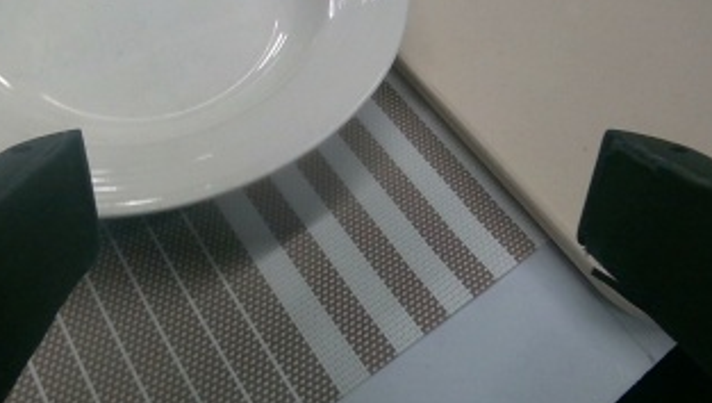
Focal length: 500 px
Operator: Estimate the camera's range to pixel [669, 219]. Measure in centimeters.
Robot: About 7.6 cm.
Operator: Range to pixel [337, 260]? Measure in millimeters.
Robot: About 175 mm.
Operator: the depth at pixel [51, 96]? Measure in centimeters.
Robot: About 18.0 cm.
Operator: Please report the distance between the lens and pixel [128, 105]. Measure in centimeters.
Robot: About 18.4 cm.
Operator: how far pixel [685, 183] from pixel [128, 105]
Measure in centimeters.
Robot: About 17.7 cm.
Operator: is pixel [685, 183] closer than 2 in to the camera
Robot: No.
